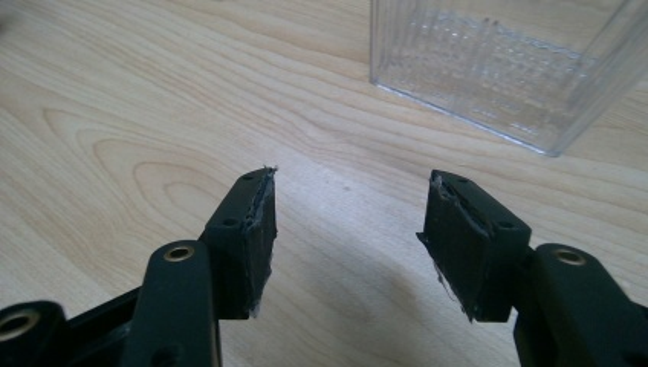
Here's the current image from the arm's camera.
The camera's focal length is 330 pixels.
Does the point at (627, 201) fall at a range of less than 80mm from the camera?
Nope

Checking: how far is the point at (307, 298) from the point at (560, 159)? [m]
~0.125m

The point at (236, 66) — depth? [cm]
~19.1cm

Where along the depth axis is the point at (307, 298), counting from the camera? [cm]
~12.1cm

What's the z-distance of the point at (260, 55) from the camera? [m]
~0.195m

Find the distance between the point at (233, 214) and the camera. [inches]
~3.0in

